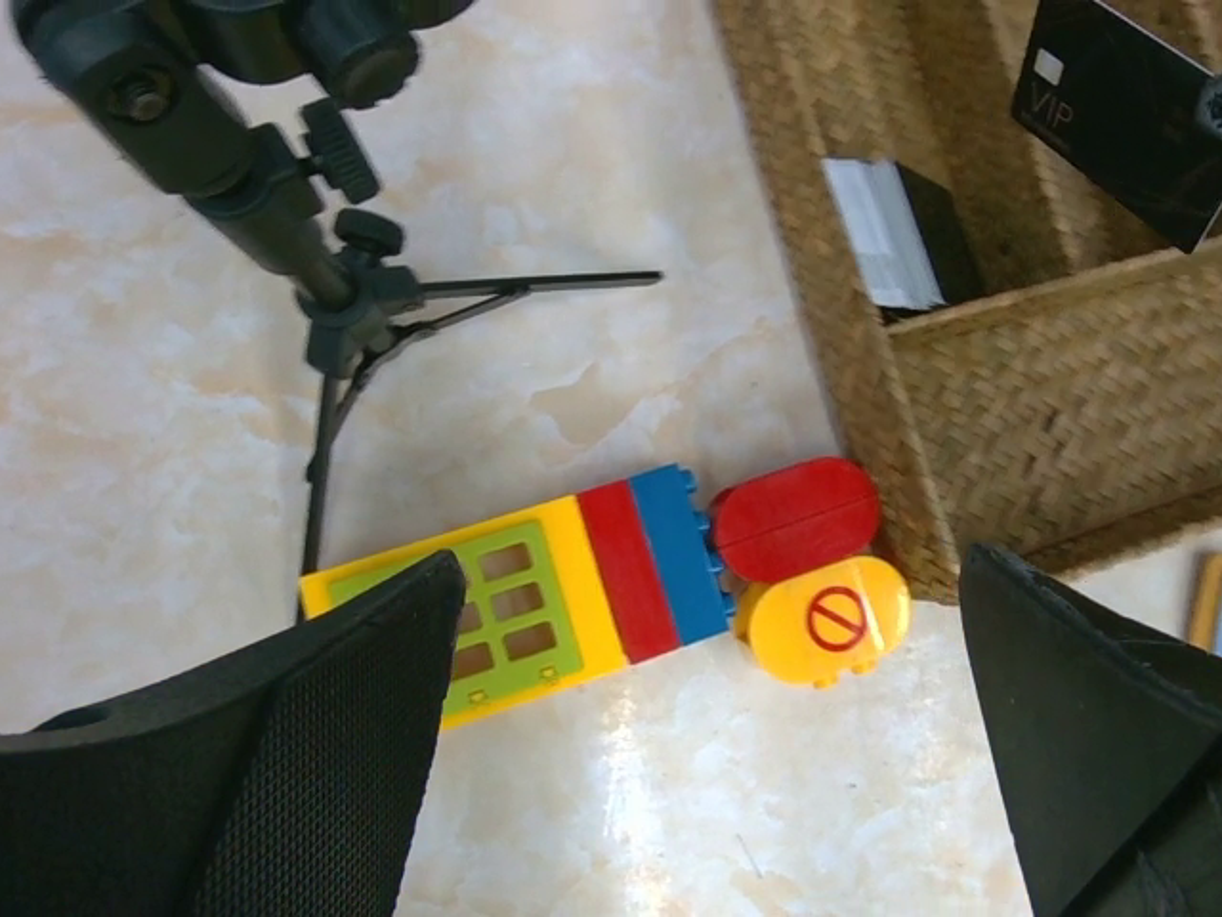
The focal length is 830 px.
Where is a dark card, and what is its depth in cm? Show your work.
Position in the image: (1110, 86)
Edge pixels: (1083, 170), (1173, 50)
Span in pixels = √((1173 − 1083)² + (170 − 50)²) = 150 px
True span ≈ 4.7 cm
Distance from the camera = focal length × true span / span in pixels = 830 × 4.7 / 150 = 26.0 cm
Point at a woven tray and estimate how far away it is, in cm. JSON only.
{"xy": [1159, 390], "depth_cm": 36.7}
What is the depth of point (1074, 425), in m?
0.359
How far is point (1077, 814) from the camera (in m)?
0.101
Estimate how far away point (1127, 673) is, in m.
0.089
